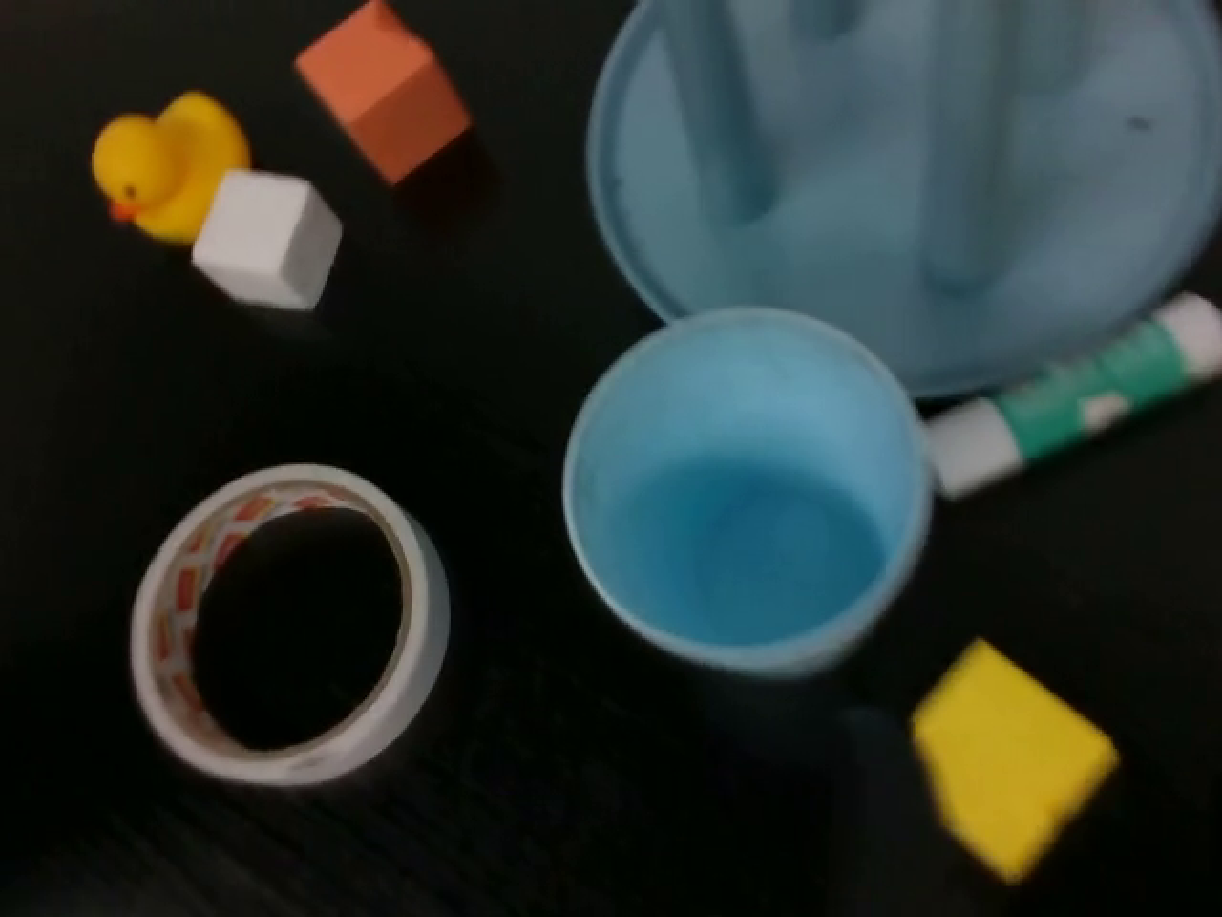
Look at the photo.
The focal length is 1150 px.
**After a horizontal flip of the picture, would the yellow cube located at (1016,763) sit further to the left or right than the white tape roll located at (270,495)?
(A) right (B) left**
B

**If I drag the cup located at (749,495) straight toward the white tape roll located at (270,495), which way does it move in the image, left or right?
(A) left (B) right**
A

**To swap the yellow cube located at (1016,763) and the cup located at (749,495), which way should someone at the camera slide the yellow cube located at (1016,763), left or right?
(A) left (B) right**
A

